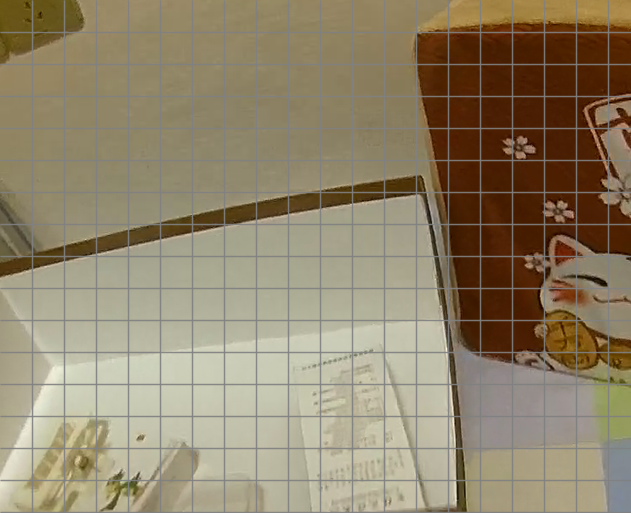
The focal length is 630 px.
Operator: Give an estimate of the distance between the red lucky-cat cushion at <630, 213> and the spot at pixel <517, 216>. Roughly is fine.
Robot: They're about 67 mm apart.
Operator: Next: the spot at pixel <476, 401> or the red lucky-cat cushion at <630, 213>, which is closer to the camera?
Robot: Should be the red lucky-cat cushion at <630, 213>.
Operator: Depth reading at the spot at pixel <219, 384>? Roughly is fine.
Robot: Close to 456 mm.
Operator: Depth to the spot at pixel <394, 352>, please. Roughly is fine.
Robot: The depth is 444 mm.
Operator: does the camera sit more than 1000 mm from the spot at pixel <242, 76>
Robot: No
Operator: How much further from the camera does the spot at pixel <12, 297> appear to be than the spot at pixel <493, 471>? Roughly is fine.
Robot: 131 mm.
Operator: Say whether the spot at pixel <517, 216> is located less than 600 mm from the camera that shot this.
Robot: Yes
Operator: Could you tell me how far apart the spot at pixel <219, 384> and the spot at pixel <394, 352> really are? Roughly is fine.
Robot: Around 130 mm, point to point.
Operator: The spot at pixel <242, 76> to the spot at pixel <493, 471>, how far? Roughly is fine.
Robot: Somewhere around 392 mm.
